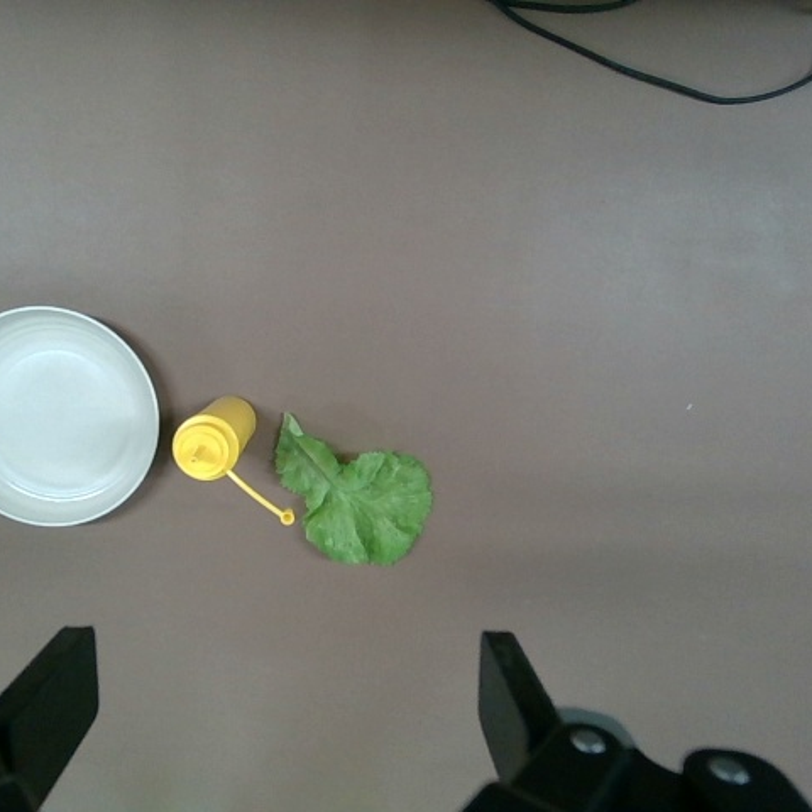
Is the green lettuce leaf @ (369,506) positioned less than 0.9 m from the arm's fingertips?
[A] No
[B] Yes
[B]

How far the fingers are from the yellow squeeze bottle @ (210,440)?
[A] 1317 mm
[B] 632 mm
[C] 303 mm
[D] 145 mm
[C]

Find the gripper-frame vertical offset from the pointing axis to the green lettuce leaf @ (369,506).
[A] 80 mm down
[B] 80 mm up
[A]

